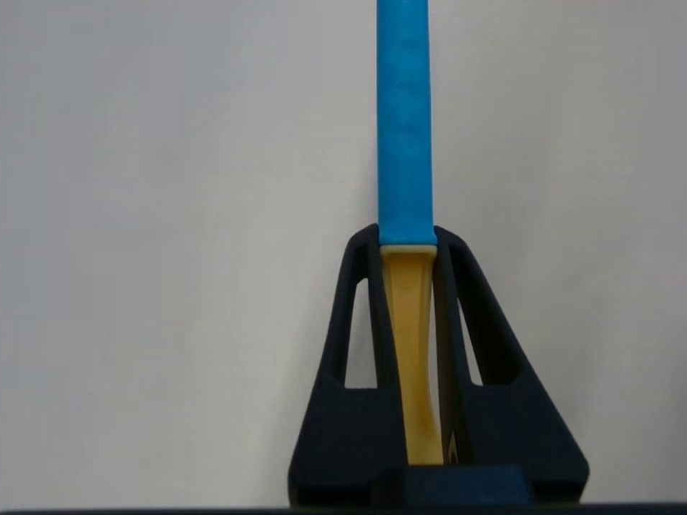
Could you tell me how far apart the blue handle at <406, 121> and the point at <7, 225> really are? About 173 millimetres.
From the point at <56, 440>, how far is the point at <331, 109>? About 170 millimetres.
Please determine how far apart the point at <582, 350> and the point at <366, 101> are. About 132 millimetres.
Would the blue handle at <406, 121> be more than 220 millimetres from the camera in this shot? No.
